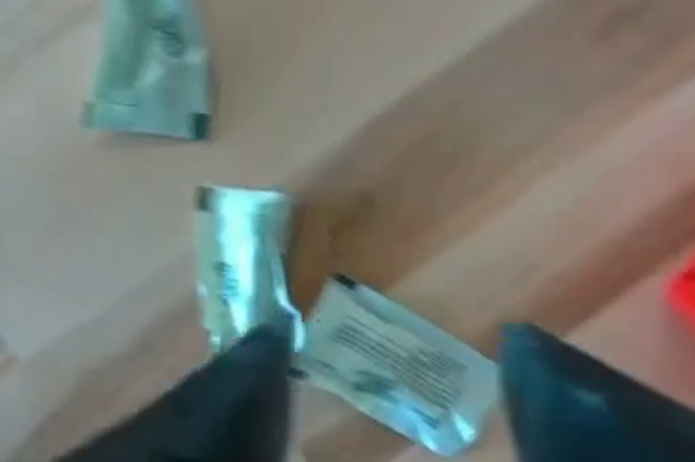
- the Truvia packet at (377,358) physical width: 3.3cm
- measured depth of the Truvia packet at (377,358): 17.8cm
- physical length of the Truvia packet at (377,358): 6.1cm
